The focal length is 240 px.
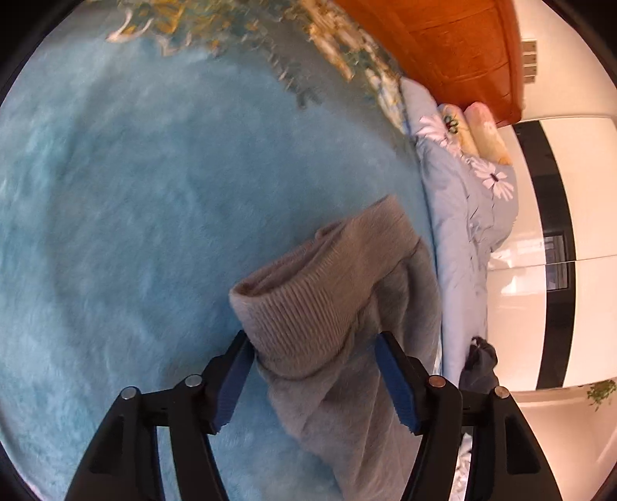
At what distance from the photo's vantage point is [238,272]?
0.119 metres

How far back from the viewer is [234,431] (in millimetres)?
103

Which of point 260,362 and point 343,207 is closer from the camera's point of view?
point 260,362

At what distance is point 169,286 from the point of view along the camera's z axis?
0.091 m

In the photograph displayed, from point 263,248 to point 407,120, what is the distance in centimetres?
52.1

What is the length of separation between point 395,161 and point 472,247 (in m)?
0.545

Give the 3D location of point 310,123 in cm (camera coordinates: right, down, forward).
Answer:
(-0.2, -12.7, 17.7)

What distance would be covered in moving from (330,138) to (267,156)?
0.089m

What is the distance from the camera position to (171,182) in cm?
9.3

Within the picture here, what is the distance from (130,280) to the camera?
78mm

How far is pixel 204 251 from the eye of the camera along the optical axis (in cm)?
10.6

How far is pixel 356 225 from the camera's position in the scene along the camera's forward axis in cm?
12.1

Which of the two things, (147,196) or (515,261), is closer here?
(147,196)

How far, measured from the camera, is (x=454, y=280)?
0.398 m

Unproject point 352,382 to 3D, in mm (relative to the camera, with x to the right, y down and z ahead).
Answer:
(23, 64, 124)

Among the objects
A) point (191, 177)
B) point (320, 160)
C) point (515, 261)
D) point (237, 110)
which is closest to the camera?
point (191, 177)

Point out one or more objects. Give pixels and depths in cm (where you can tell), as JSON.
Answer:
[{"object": "blue flowered blanket", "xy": [135, 215], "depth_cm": 8.0}, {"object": "light-blue daisy-print quilt", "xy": [458, 200], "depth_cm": 39.5}, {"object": "orange wooden headboard", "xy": [443, 50]}, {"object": "grey knitted garment", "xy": [339, 308], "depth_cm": 10.7}]

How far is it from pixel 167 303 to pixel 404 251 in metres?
0.134
